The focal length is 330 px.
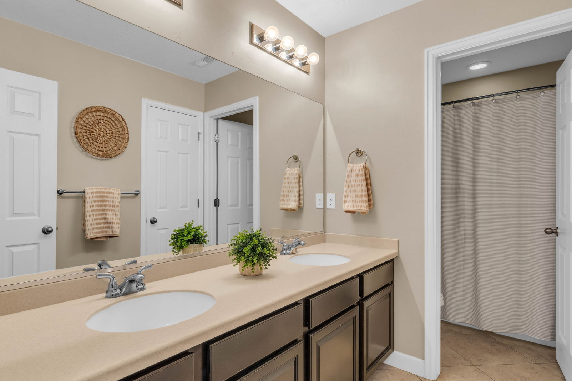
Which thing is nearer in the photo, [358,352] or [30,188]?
[30,188]

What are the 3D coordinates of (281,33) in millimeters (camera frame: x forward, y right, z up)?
(2169, -38, 1018)

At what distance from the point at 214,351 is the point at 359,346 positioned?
1102 millimetres

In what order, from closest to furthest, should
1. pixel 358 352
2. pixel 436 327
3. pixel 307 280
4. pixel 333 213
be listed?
pixel 307 280
pixel 358 352
pixel 436 327
pixel 333 213

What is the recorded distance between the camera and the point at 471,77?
299 centimetres

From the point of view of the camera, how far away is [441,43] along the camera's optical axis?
2102 millimetres

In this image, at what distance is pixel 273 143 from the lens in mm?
2143

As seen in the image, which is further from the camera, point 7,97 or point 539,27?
point 539,27

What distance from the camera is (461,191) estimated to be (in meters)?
2.85

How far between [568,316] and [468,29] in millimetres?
1742

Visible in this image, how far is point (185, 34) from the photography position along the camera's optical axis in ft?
5.04

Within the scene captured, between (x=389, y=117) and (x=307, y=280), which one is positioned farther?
(x=389, y=117)

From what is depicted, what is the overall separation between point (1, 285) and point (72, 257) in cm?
22

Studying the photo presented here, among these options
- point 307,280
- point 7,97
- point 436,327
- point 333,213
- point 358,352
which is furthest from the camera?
point 333,213

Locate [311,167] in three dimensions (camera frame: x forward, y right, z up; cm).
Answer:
(247, 18, 17)

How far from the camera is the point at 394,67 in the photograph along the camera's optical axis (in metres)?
2.26

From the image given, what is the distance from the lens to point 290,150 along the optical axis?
2.30 meters

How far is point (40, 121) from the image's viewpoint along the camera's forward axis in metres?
1.06

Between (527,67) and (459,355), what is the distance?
90.5 inches

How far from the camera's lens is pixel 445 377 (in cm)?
211

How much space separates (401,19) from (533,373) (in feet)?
7.96

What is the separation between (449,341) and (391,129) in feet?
5.69

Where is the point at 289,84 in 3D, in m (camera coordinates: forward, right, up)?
(2.25, 0.02, 0.71)
